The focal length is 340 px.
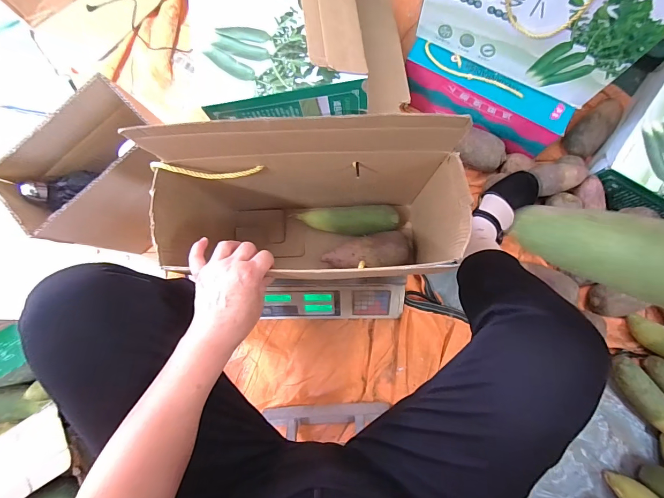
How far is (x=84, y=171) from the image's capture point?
2.154ft

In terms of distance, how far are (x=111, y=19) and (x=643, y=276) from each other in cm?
115.9

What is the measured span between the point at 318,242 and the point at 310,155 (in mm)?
256

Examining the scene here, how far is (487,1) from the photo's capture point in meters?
0.557

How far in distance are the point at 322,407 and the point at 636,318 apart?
2.211 ft

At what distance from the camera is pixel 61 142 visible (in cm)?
61.6

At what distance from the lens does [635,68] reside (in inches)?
31.68

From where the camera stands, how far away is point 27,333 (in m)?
0.327

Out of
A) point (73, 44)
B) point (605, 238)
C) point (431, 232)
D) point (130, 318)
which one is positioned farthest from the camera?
point (73, 44)

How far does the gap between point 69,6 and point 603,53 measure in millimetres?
1210

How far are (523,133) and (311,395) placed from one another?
0.690 metres

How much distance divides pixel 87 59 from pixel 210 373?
91.7cm

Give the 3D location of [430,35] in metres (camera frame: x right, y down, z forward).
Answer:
(0.192, -0.416, 0.666)

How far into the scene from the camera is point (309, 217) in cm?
64.9

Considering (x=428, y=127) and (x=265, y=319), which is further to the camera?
(x=265, y=319)

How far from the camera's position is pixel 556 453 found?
13.26 inches

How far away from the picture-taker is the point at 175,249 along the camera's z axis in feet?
1.468

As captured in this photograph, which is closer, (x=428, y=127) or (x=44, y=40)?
(x=428, y=127)

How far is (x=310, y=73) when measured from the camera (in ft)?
1.746

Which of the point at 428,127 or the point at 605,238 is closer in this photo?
the point at 605,238

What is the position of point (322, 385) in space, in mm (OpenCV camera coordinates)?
(-20, 289, 710)

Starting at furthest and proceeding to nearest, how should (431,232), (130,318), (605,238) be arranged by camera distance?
(431,232)
(130,318)
(605,238)

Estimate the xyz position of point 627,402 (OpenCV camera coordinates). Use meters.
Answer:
(0.617, 0.322, 0.687)
